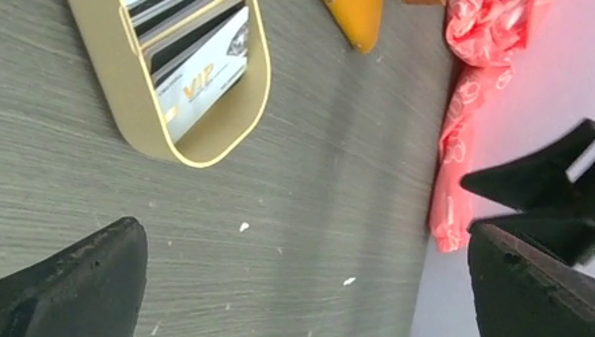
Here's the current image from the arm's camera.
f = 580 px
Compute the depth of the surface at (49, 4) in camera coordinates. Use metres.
Somewhere near 0.28 metres.
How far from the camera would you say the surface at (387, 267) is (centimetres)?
75 centimetres or so.
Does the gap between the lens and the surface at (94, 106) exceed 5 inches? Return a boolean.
True
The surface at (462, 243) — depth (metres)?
About 0.86 metres.
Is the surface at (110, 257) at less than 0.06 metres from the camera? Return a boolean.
False
